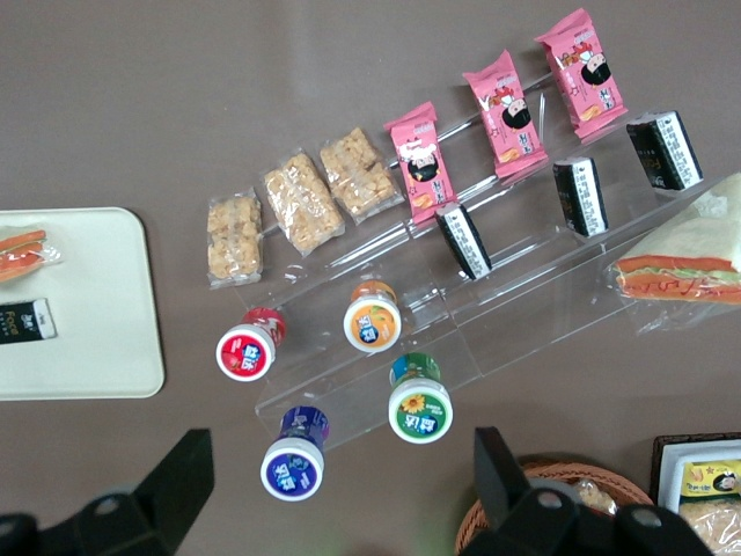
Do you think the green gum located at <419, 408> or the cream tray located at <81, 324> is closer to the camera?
The green gum
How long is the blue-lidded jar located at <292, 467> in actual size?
92 mm
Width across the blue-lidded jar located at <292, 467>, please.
51 mm
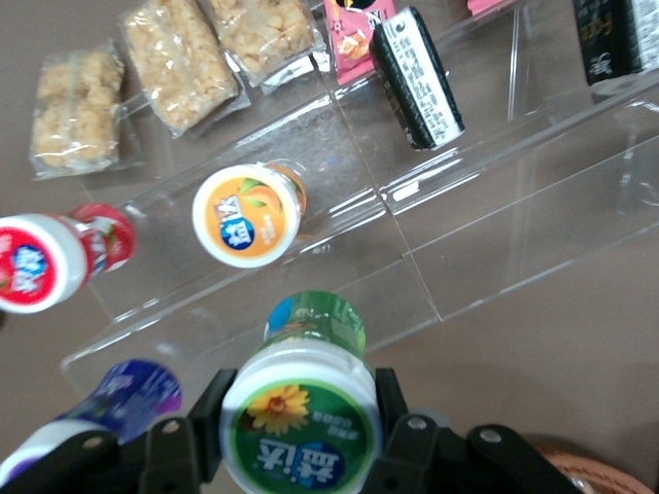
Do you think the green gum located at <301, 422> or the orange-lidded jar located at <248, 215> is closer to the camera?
The green gum
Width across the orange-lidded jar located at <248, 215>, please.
58 mm
